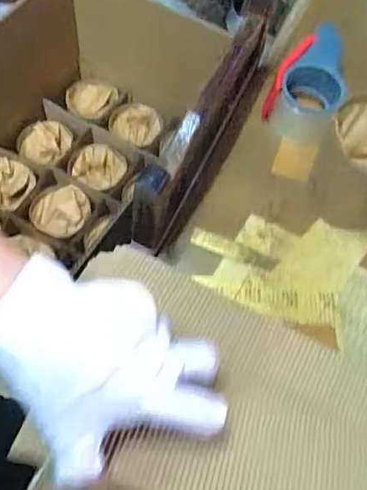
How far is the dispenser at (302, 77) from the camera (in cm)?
64.0
